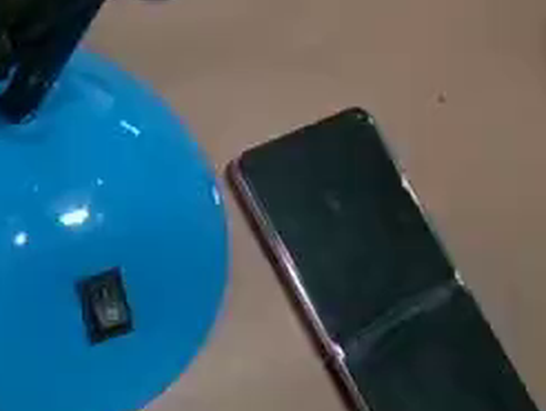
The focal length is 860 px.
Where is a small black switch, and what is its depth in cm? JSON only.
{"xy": [100, 307], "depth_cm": 25.7}
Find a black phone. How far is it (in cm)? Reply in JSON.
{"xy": [385, 321], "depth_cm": 33.3}
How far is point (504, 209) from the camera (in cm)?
38.3
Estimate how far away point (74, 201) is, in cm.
29.4
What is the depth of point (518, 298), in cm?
37.1
